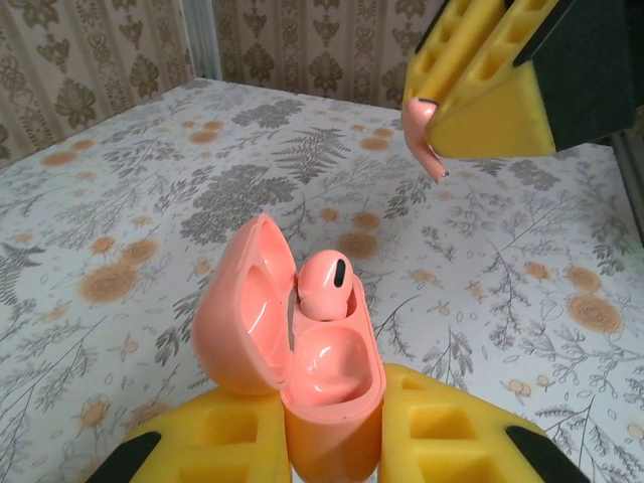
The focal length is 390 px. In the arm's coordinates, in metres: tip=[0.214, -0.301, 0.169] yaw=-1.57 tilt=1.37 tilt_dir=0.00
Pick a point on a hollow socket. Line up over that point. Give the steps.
Hollow socket: at (332, 357)
Where the gripper would land: (332, 385)
Gap right in the picture: about 0.000 m
Gap up in the picture: about 0.001 m
Picture right, in the arm's axes = (cos(yaw), sin(yaw)) = (cos(-1.57), sin(-1.57)) = (0.001, -1.000)
Picture up, in the arm's axes = (-sin(yaw), cos(yaw)) = (1.000, 0.001)
Move = gap right * picture right + gap up * picture up = 0.000 * (0.001, -1.000) + 0.001 * (1.000, 0.001) = (0.001, 0.000) m
Target = tip + move = (0.214, -0.301) + (0.001, 0.000) = (0.215, -0.301) m
Length of the move = sqrt(0.001^2 + 0.000^2) = 0.001 m
Already lined up (within 0.02 m)? 0.001 < 0.02, so yes
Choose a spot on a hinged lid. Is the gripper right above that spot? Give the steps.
Hinged lid: at (242, 317)
Where the gripper would land: (332, 385)
Gap right in the picture: about -0.015 m
Gap up in the picture: about -0.008 m (as if seen from straight overhead; perspective puts the point's pixel above the landing spot)
Picture right, in the arm's axes = (cos(yaw), sin(yaw)) = (cos(-1.57), sin(-1.57)) = (0.001, -1.000)
Picture up, in the arm's axes = (-sin(yaw), cos(yaw)) = (1.000, 0.001)
Move = gap right * picture right + gap up * picture up = -0.015 * (0.001, -1.000) + (-0.008) * (1.000, 0.001) = (-0.008, 0.015) m
Target = tip + move = (0.214, -0.301) + (-0.008, 0.015) = (0.206, -0.286) m
Length of the move = sqrt((-0.008)^2 + 0.015^2) = 0.017 m
Lined up (within 0.02 m)? 0.017 < 0.02, so yes
